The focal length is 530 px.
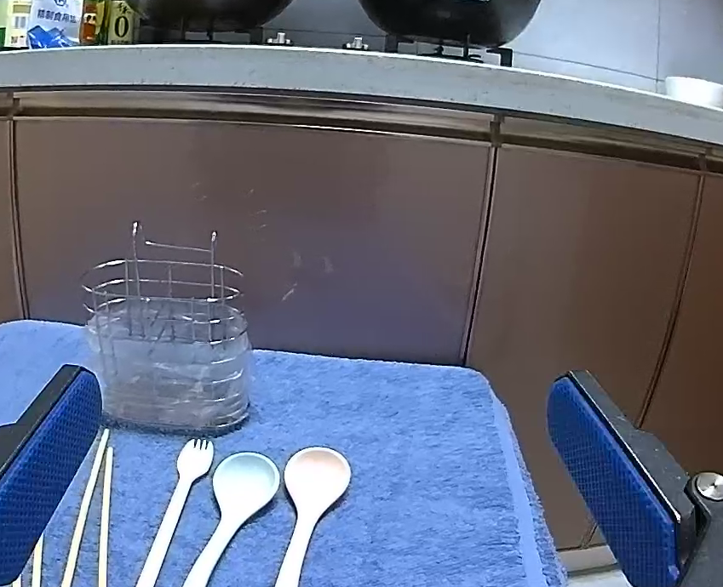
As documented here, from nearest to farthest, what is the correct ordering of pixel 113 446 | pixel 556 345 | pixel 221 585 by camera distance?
1. pixel 221 585
2. pixel 113 446
3. pixel 556 345

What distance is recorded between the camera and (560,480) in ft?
2.323

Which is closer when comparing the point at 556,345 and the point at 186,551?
the point at 186,551

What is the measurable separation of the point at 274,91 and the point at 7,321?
1.561 ft

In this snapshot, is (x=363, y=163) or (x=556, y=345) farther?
(x=556, y=345)

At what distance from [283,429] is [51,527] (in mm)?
226

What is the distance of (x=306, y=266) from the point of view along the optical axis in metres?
0.574

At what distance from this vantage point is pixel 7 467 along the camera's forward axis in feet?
0.230

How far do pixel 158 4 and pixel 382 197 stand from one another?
485mm

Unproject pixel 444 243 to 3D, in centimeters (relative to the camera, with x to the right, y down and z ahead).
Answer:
(9.1, -5.3, 56.9)

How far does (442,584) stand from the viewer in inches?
12.35

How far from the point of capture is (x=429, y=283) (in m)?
0.586

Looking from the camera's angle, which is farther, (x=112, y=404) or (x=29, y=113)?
(x=29, y=113)

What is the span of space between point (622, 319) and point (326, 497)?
445 millimetres

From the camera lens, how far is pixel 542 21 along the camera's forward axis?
3.223 ft

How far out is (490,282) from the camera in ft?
1.931

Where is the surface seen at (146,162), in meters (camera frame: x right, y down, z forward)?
(-0.234, -0.138, 0.525)

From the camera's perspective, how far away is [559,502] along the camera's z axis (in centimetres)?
72.8

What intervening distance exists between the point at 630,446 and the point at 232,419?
0.405 m

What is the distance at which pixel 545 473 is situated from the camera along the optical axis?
701 millimetres

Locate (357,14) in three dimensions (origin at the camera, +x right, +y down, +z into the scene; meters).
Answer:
(-0.002, -0.571, 0.974)

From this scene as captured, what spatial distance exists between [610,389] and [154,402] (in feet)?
1.846

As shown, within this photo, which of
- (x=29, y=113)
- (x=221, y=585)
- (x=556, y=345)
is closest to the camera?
(x=221, y=585)
